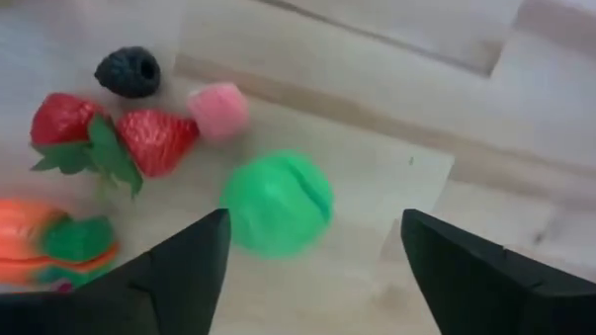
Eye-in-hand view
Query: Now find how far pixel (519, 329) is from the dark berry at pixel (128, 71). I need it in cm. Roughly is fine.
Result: 16 centimetres
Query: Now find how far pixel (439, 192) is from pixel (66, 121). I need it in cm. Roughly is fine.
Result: 20 centimetres
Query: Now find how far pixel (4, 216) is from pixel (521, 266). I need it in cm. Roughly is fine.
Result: 20 centimetres
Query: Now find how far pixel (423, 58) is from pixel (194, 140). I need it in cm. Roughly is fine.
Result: 13 centimetres
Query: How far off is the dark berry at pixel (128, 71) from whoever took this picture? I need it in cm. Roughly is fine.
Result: 14 centimetres
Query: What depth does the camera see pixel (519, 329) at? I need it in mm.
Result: 61 millimetres
